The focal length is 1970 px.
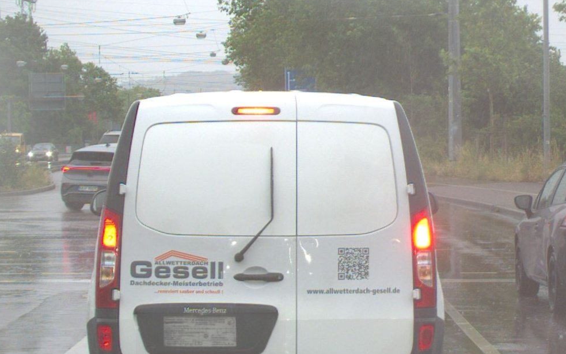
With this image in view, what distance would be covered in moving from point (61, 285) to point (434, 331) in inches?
70.4

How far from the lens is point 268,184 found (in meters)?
9.38

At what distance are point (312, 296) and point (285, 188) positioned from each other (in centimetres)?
53

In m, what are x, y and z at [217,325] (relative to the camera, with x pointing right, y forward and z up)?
(-0.31, 9.40, -0.70)

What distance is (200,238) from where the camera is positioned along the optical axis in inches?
371

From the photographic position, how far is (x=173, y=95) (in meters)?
9.44

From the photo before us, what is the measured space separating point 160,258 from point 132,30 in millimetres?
1082

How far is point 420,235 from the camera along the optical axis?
372 inches

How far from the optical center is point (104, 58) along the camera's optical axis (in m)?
9.41

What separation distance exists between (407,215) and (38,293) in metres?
1.79

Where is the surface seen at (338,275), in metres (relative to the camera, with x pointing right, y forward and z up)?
(0.27, 9.41, -0.47)

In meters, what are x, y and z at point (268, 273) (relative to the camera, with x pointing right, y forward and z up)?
(-0.07, 9.40, -0.45)

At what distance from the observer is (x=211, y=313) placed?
9.36 metres

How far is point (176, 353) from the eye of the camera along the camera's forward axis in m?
9.40

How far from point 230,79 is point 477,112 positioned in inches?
2404

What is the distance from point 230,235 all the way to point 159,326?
0.54 meters

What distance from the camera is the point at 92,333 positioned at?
935cm

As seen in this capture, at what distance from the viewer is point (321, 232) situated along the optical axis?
938 centimetres
